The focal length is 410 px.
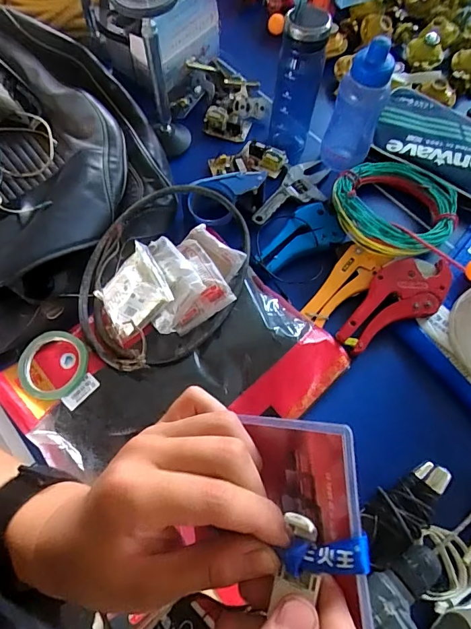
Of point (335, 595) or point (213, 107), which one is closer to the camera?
point (335, 595)

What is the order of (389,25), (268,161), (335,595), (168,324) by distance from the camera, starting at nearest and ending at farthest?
1. (335,595)
2. (168,324)
3. (268,161)
4. (389,25)

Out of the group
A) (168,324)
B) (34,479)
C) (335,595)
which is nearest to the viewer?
(335,595)

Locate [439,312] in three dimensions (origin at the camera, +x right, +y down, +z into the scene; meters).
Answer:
(0.328, -0.003, 0.667)

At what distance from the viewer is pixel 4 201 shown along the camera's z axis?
71.2cm

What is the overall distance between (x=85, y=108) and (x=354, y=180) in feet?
1.743

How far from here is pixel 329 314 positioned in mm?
661

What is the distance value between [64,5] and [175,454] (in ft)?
3.925

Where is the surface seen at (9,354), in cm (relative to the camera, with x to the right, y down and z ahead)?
(-34.0, 6.0, 62.1)

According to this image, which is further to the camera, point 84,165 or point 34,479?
point 84,165

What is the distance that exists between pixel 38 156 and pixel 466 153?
81.5 centimetres

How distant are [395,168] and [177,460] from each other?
760 millimetres

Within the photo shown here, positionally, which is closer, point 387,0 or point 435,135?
point 435,135

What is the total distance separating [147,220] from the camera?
701 millimetres

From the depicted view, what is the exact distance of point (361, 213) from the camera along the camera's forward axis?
0.697 m

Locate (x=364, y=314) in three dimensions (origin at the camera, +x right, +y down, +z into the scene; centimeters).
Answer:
(20.0, 0.1, 64.2)

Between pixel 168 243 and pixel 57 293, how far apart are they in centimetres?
18.8

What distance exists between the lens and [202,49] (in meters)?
0.913

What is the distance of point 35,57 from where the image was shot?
86.0 cm

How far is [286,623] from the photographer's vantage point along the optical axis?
17.1cm

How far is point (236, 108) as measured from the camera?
0.875m

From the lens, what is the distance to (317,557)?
0.588 ft

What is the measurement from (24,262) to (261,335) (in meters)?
0.358
